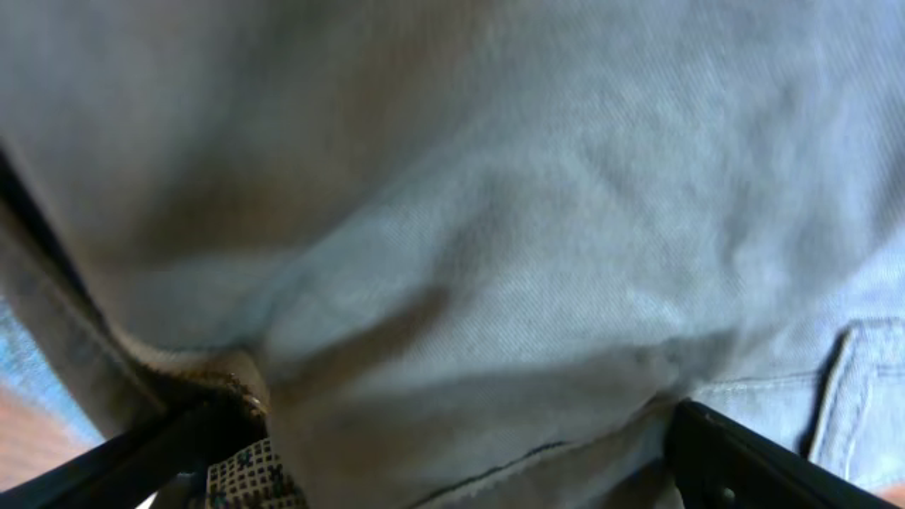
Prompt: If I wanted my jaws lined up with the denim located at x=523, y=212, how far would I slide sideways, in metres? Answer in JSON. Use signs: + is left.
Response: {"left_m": -0.014}

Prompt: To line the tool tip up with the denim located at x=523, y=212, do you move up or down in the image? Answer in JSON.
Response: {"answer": "up"}

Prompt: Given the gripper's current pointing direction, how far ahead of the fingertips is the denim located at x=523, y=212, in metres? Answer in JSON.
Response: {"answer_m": 0.007}

